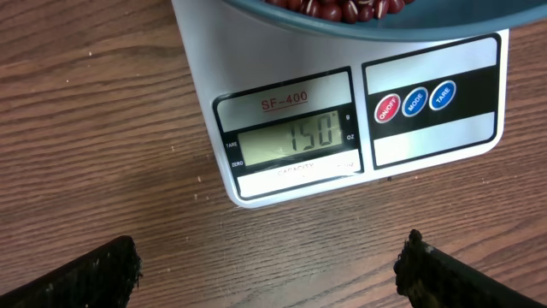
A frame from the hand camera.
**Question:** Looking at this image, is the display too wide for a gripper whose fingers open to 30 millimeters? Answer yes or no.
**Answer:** no

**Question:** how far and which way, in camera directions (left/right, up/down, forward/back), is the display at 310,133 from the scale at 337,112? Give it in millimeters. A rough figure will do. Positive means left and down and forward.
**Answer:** (13, 10, 3)

